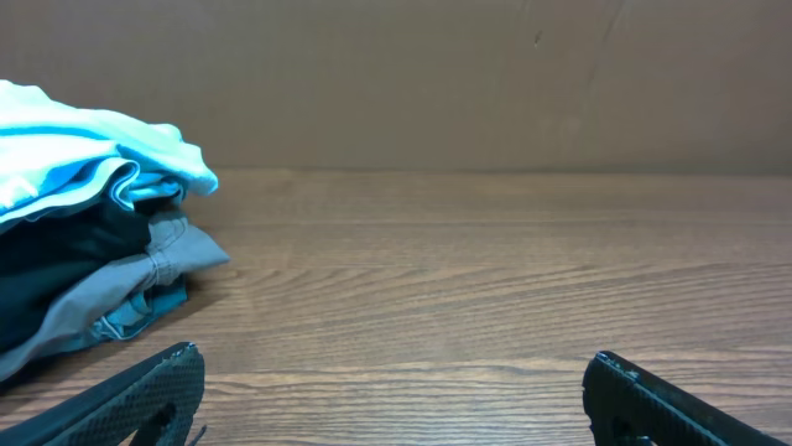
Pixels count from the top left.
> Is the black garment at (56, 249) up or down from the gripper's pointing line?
down
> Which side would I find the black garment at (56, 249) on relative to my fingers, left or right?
left
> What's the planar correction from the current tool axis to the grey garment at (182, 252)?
0.165 m to the left, 0.083 m down
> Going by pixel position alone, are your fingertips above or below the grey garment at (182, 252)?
below
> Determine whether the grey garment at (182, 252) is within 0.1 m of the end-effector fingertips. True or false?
false
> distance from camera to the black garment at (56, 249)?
0.251 m
